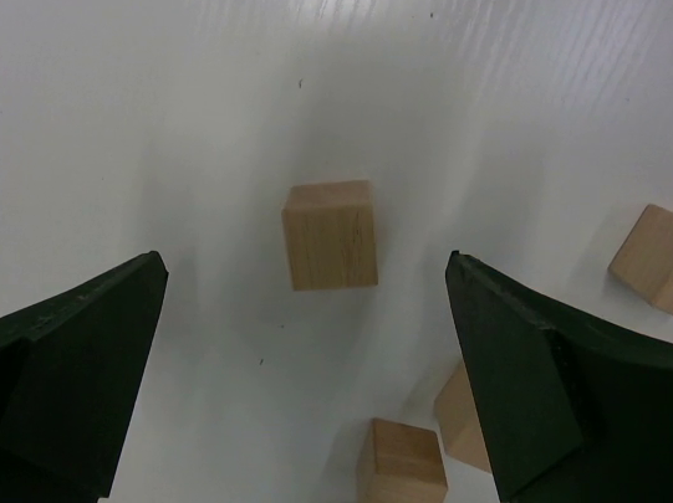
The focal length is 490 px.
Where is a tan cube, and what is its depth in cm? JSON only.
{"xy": [330, 234], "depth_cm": 15.8}
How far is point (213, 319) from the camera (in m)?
0.203
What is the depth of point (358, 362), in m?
0.206
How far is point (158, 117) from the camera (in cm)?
17.8
